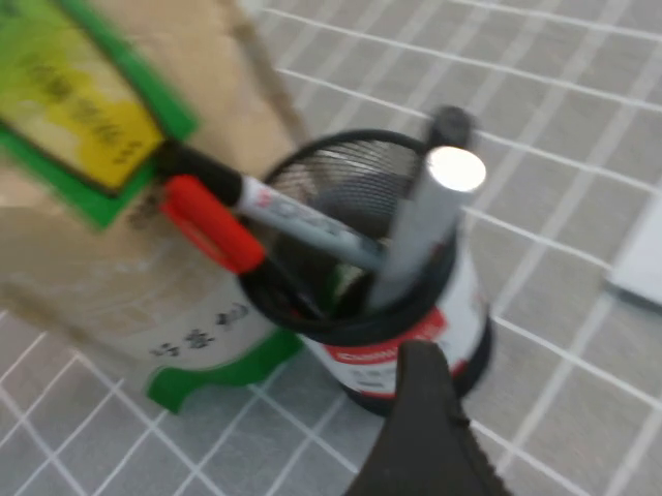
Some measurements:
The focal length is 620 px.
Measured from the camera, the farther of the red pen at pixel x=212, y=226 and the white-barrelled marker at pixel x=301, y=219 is the white-barrelled marker.
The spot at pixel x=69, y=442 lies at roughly 36 cm from the camera.
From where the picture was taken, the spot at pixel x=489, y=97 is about 37 cm away.
